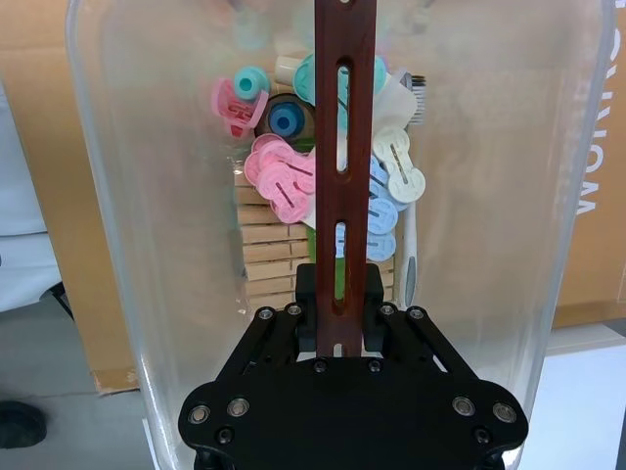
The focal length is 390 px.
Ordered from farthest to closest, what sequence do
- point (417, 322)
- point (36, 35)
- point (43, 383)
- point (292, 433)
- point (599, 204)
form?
1. point (43, 383)
2. point (599, 204)
3. point (36, 35)
4. point (417, 322)
5. point (292, 433)

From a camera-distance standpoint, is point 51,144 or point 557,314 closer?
point 51,144

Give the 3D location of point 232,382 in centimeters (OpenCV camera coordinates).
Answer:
(-2.4, 4.5, 11.7)

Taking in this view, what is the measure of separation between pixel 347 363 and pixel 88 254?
30.1 centimetres

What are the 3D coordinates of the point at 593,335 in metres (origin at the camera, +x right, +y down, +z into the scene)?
(0.305, 0.108, 0.410)

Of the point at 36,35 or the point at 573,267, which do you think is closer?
the point at 36,35

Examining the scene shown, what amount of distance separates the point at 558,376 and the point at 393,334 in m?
0.357

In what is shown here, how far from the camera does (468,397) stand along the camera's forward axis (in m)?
0.110

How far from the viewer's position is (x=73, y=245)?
33.4 centimetres

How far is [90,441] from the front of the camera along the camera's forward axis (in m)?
0.975

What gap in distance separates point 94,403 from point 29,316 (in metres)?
0.267

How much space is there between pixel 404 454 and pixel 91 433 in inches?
44.91

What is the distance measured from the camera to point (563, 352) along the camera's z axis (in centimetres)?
39.4

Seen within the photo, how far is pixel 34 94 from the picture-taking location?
0.297 m

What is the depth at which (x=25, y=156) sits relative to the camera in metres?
0.310

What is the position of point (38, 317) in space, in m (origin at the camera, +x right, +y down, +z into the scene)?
(-0.620, 0.187, 0.865)

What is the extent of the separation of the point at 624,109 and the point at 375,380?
39.3 centimetres

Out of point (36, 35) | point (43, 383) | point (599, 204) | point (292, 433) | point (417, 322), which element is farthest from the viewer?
point (43, 383)

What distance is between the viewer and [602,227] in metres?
0.387

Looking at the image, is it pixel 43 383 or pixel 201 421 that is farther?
pixel 43 383

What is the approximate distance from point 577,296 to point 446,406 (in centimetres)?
39.2

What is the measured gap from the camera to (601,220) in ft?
1.260

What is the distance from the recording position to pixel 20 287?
585mm
